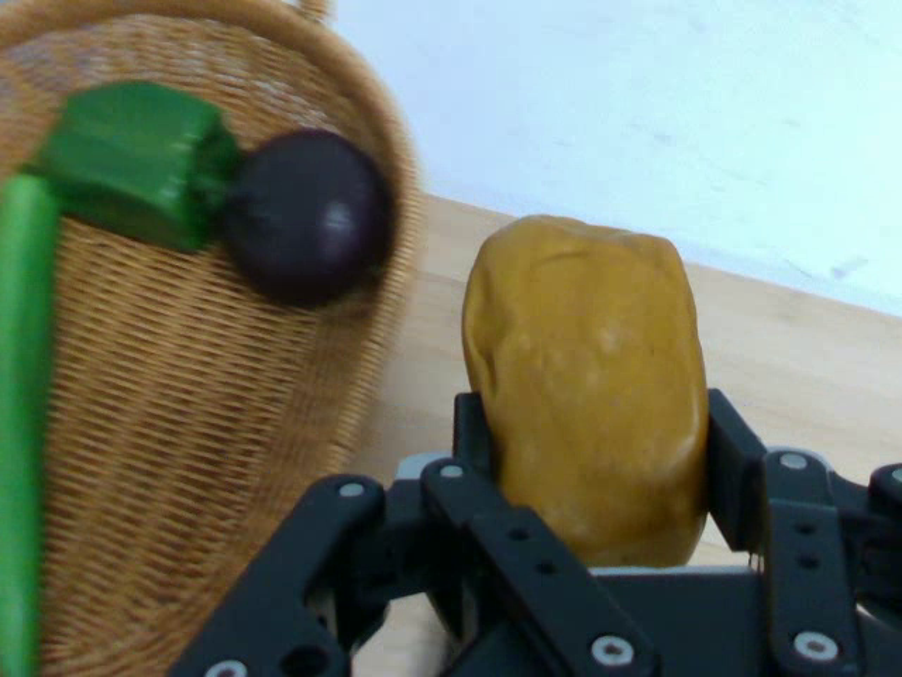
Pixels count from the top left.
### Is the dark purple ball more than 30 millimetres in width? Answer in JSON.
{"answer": true}

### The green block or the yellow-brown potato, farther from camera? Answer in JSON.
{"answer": "green block"}

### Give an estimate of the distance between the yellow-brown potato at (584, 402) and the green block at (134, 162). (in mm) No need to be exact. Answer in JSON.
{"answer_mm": 291}

